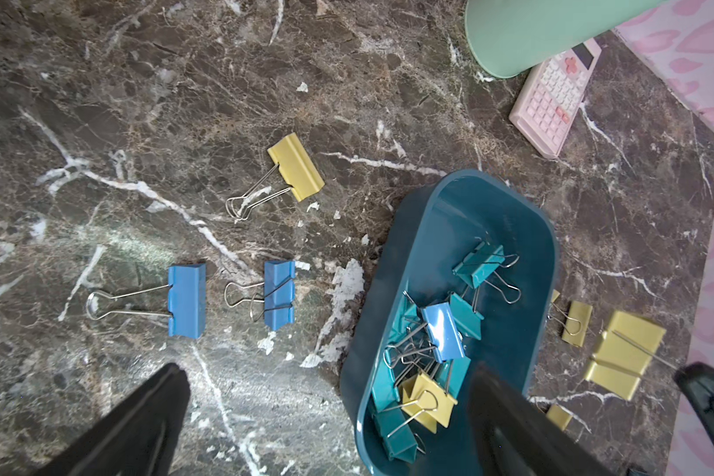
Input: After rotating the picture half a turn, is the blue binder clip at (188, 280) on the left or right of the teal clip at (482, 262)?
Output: right
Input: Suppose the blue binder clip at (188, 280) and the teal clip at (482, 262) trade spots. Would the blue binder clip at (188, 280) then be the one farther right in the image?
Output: yes
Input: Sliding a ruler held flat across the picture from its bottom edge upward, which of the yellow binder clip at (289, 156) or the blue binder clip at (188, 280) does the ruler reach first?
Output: the blue binder clip
